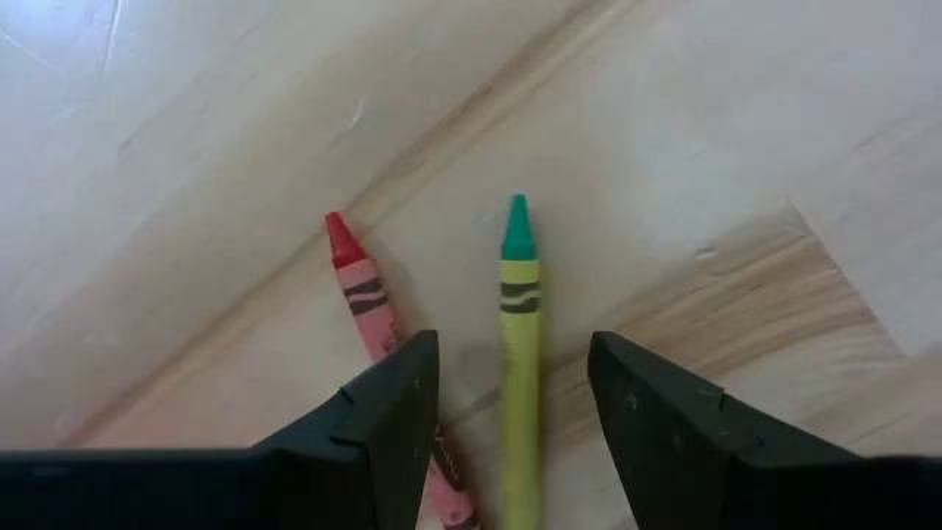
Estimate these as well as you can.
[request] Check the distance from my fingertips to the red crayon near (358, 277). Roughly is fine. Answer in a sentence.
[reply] It's 0.04 m.
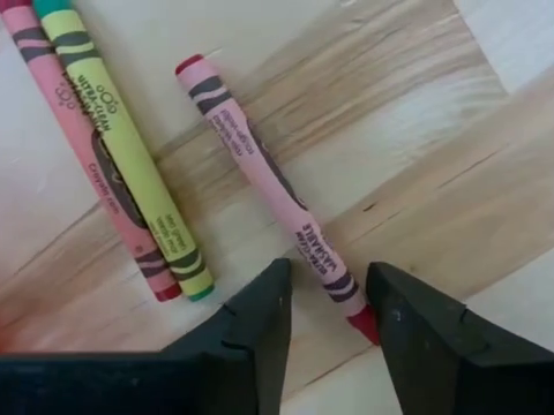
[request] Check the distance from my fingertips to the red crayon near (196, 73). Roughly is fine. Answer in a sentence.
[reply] It's 0.07 m.
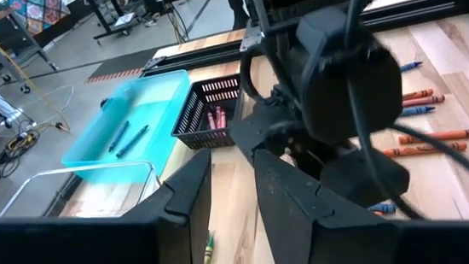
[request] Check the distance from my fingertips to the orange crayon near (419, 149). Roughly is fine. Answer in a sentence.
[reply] It's 0.34 m.
